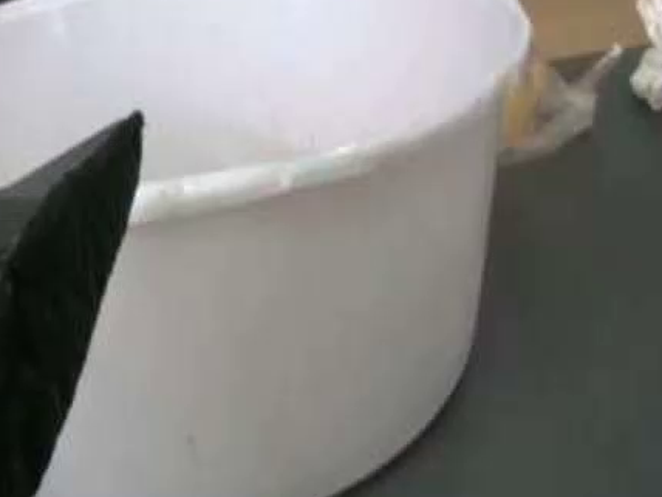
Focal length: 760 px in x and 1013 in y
Query: What distance is the white round bowl at pixel x=248, y=222 from the camera at, in centimetres?
Result: 17.8 centimeters.
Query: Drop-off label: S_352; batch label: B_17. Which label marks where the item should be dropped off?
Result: S_352
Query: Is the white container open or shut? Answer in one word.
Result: Open
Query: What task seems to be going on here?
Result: The gripper seems to be reaching for or working over the white container, though the exact task isn't clear.
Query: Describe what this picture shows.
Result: A black gripper tip is next to a large white plastic container on a dark grey surface, with a clear plastic wrapper and a crumpled white item behind it.
